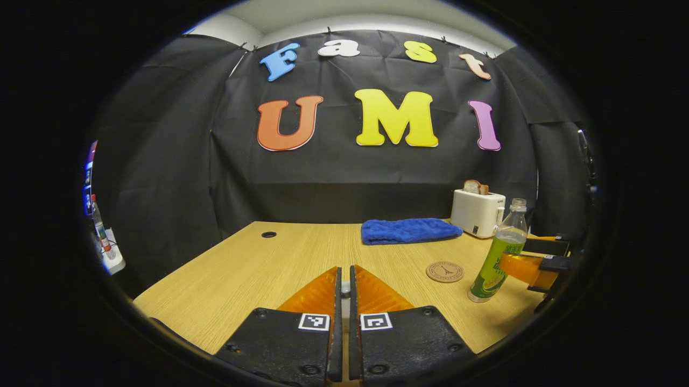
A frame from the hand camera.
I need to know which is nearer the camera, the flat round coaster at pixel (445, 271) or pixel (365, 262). Pretty sure it's the flat round coaster at pixel (445, 271).
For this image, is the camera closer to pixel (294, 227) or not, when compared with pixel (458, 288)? no
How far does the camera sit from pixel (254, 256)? Estimated at 38.4 cm.
